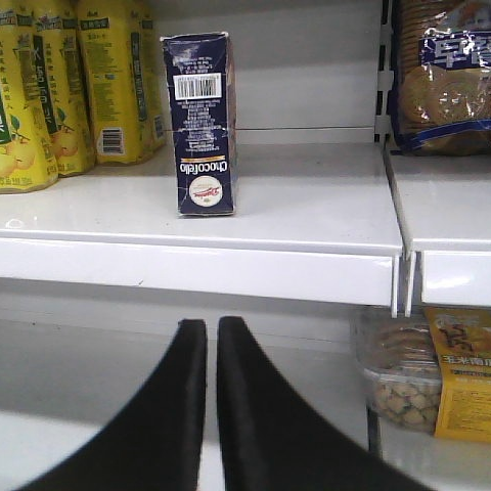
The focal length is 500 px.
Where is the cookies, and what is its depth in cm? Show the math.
Location: (199, 123)
Opposite edges: (196, 33), (209, 216)
Span in the image = √((209 - 196)² + (216 - 33)²) = 183 px
Actual span ≈ 12.2 cm
Distance from the camera = focal length · actual span / span in the image = 500 · 12.2 / 183 = 33.3 cm
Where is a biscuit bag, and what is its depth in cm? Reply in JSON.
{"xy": [464, 71], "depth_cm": 46.5}
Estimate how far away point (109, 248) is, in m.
0.336
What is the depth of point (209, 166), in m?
0.346
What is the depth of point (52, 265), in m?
0.351
